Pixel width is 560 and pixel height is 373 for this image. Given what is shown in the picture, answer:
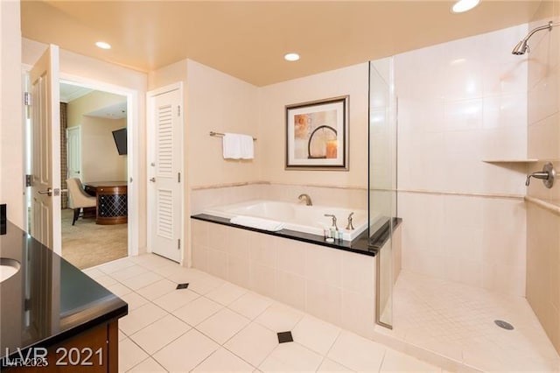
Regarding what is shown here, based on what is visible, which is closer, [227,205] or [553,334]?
[553,334]

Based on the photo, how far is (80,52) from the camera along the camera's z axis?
257cm

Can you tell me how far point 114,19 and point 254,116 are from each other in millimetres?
1834

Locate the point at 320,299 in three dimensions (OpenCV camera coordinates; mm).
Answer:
(296, 819, 1867)

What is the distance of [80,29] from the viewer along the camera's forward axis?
84.4 inches

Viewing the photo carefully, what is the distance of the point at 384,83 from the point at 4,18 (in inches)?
93.3

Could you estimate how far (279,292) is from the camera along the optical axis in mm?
2086

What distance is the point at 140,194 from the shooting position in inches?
122

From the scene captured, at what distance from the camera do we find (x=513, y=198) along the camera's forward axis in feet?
6.88

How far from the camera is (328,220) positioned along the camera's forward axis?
113 inches

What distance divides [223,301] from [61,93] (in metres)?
5.84

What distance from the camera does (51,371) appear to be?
527mm

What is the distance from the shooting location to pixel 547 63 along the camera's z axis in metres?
1.68

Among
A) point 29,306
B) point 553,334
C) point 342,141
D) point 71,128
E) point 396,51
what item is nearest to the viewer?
point 29,306

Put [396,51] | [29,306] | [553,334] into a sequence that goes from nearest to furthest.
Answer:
[29,306] → [553,334] → [396,51]

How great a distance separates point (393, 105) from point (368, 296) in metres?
1.71

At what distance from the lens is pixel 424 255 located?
8.21 feet

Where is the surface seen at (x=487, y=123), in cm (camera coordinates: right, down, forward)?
(175, -54, 216)

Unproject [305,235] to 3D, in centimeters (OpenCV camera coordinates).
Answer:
(20, 39, 200)

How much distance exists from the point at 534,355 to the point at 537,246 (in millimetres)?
765

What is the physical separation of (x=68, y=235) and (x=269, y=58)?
4.07 metres

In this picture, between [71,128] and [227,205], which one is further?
[71,128]

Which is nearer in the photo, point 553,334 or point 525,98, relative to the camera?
point 553,334
